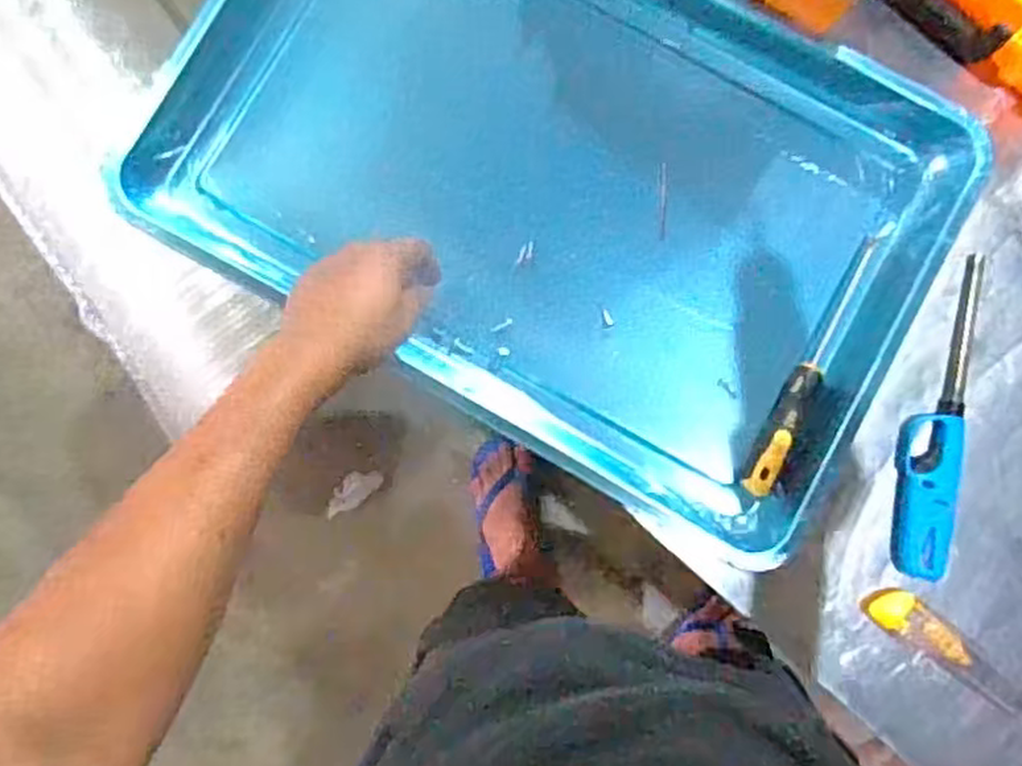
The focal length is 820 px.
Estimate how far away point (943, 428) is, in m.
0.64
